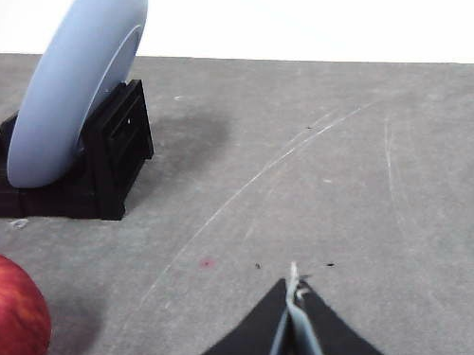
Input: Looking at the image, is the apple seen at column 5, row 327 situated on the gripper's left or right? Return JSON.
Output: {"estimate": "left"}
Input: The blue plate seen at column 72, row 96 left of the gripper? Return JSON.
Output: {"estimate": true}
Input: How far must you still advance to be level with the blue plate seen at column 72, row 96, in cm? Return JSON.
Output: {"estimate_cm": 16.2}
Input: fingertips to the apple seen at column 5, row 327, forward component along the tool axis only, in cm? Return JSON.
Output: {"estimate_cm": 4.6}
